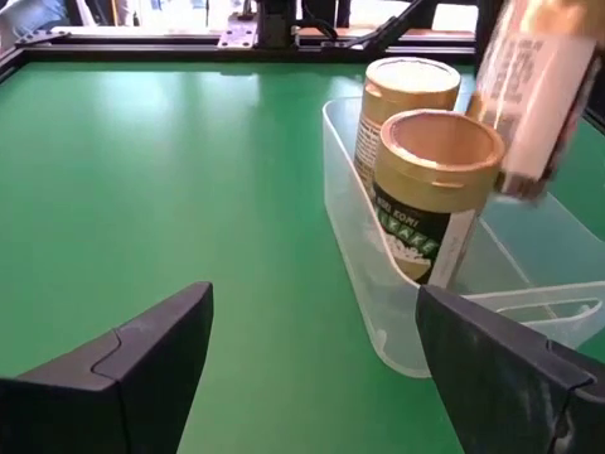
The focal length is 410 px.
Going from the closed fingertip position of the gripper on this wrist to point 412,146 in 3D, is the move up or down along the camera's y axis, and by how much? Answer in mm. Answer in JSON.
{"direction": "up", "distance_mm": 60}

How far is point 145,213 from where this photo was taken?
32.1cm

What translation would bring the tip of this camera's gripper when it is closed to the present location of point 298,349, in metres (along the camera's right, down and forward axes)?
(-0.006, 0.051, 0.127)

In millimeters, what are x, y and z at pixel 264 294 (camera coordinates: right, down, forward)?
(-25, 44, 266)

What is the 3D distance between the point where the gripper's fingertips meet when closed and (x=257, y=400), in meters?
0.129

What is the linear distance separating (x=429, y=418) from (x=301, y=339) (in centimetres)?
7.9

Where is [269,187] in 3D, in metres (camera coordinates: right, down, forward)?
(-0.029, -0.034, 0.355)

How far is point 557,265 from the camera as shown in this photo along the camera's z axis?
26.4cm

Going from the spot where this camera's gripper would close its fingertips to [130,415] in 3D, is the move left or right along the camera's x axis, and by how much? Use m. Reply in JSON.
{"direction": "left", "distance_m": 0.030}

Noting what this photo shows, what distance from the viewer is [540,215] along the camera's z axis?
0.278m

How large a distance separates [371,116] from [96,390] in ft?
0.727

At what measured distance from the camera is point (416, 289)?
0.554 feet

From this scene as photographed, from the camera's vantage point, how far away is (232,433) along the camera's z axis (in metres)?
0.200

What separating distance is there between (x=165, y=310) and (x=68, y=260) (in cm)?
24.0

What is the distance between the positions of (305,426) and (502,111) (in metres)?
0.183

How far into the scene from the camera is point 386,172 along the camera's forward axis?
199 millimetres

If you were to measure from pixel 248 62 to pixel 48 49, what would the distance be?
11.18 inches

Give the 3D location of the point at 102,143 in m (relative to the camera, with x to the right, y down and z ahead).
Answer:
(-0.202, -0.085, 0.400)

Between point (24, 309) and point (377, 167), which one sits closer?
point (377, 167)

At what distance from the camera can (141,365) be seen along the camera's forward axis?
63 mm

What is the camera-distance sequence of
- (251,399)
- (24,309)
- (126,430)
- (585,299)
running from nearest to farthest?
(126,430) < (585,299) < (251,399) < (24,309)

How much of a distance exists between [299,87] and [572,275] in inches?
14.56

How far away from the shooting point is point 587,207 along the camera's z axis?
355mm

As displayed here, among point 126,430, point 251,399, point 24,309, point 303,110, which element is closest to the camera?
point 126,430

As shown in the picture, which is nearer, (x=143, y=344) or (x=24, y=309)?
(x=143, y=344)

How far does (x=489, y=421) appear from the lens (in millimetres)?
77

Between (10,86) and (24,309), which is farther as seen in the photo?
(10,86)
